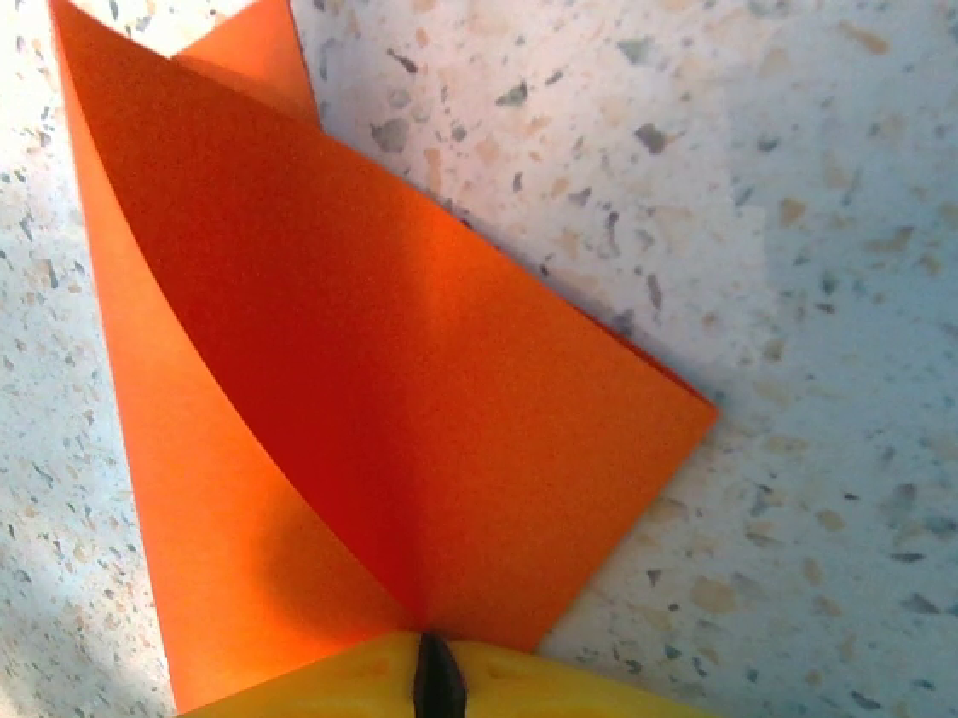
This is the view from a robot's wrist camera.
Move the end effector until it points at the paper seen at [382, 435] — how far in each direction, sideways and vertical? Left: 1 centimetre, up: 3 centimetres.
